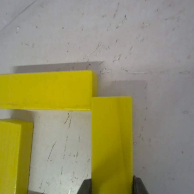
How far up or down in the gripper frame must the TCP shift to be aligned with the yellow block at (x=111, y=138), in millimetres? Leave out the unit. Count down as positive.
-35
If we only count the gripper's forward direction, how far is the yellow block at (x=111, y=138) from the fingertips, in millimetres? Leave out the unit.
7
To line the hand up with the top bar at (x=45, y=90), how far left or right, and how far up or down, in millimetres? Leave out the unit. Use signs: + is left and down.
(55, -55)
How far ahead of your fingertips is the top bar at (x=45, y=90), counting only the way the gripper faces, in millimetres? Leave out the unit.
40
